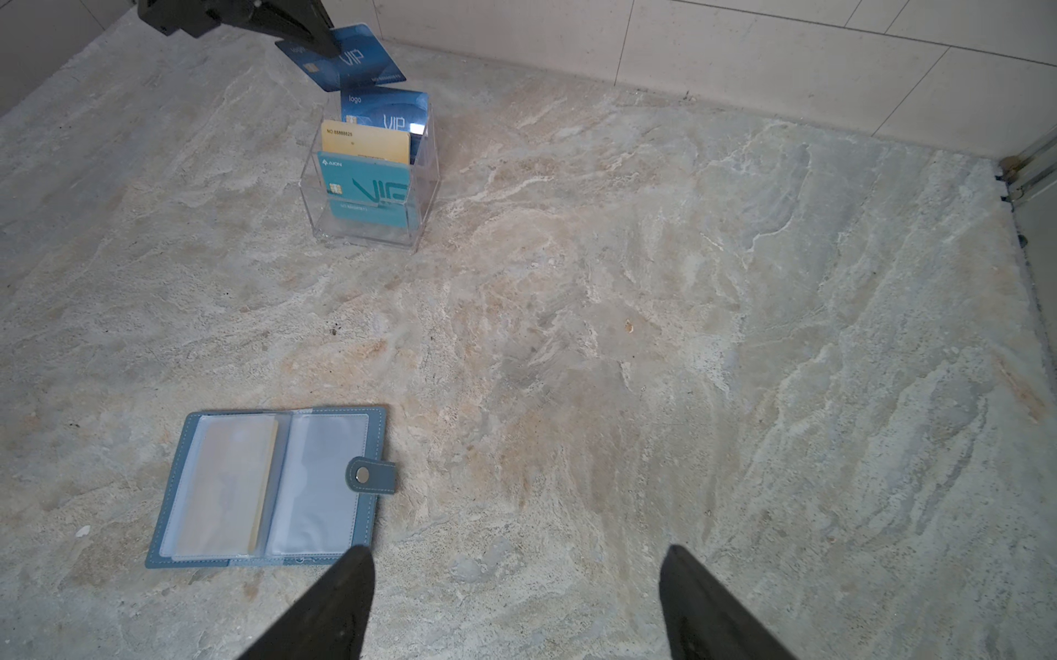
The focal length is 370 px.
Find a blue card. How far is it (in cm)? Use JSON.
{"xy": [365, 67], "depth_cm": 30.1}
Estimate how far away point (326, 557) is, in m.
0.258
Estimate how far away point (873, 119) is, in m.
0.429
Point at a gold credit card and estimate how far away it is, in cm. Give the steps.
Location: (347, 138)
Edges: (321, 134), (409, 148)
Size in the image = sqrt((409 - 321)^2 + (148 - 134)^2) = 89 px
Actual size ≈ 8.5 cm
Distance = focal length * actual size / size in the image = 370 * 8.5 / 89 = 35.3 cm
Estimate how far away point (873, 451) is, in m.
0.290
